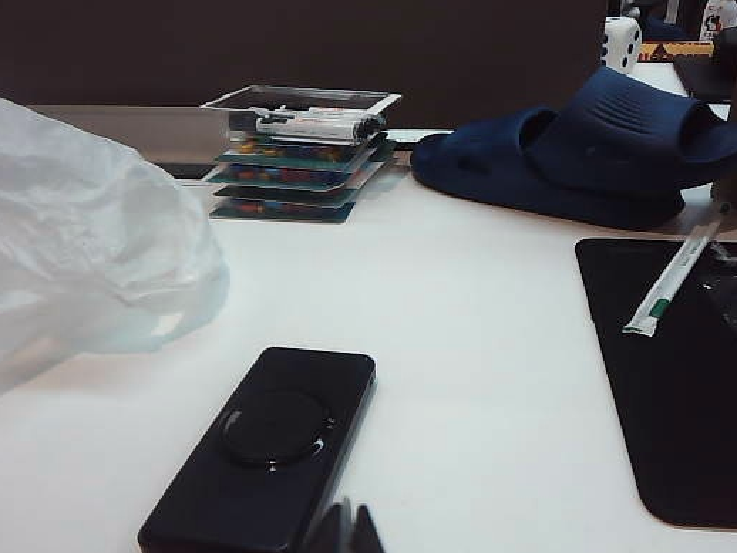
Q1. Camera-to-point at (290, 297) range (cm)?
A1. 47

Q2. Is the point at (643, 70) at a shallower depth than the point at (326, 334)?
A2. No.

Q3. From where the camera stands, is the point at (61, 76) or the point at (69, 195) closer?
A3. point at (69, 195)

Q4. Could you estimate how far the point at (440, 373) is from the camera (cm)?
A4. 38

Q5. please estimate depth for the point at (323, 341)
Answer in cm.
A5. 42

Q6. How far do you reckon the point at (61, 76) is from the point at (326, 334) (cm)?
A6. 59

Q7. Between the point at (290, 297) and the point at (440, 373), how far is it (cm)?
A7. 14

